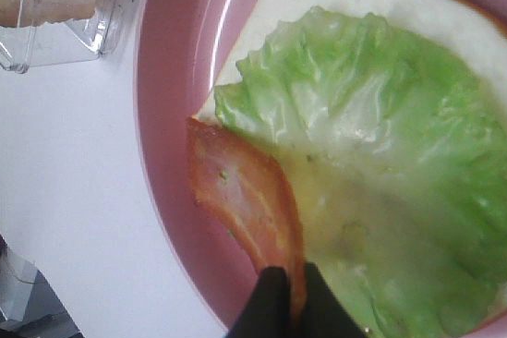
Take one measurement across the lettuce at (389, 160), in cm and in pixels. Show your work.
Physical size: about 10.8 cm
Edges: (299, 19), (488, 313)
Size in the image = sqrt((488 - 299)^2 + (313 - 19)^2) = 350 px
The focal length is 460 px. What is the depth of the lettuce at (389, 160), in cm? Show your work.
Distance = focal length * physical size / size in the image = 460 * 10.8 / 350 = 14.2 cm
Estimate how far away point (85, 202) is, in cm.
31.0
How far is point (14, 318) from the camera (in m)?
1.169
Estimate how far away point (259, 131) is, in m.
0.167
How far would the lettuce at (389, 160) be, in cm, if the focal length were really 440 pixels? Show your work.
Distance = focal length * physical size / size in the image = 440 * 10.8 / 350 = 13.6 cm
